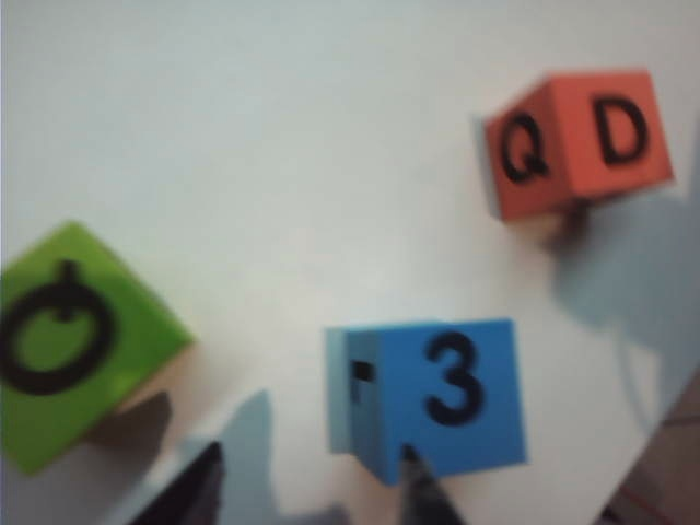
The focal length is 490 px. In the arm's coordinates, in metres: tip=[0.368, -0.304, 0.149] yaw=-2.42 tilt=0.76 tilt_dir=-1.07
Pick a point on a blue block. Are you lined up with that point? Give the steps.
Blue block: pixel (433, 385)
Where the gripper would land if lowered vertically: (277, 418)
Error right in the picture ≈ 0.047 m
Error up in the picture ≈ 0.014 m
Picture right, in the arm's axes = (cos(yaw), sin(yaw)) = (cos(-2.42), sin(-2.42)) = (-0.751, -0.661)
Picture up, in the arm's axes = (-sin(yaw), cos(yaw)) = (0.661, -0.751)
Move = error right × picture right + error up × picture up = 0.047 × (-0.751, -0.661) + 0.014 × (0.661, -0.751) = (-0.026, -0.042) m
New position = tip + move = (0.368, -0.304) + (-0.026, -0.042) = (0.342, -0.346) m
Distance to move = √((-0.026)² + (-0.042)²) = 0.049 m
Lined up (within 0.02 m)? 0.049 ≥ 0.02, so no
